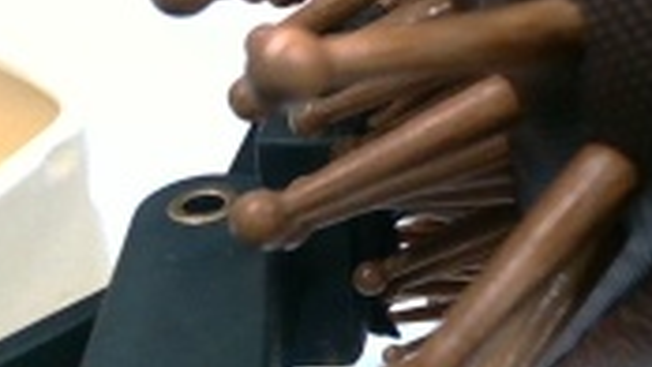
* **sensor-to-pixel (222, 46) distance:** 0.406 m
* **pixel (222, 46) distance from pixel (552, 13):** 0.357 m
* **farther item, pixel (136, 106) vs pixel (620, 88):** pixel (136, 106)
* **range to pixel (354, 189):** 0.073 m
* **camera range to pixel (552, 13):** 0.059 m
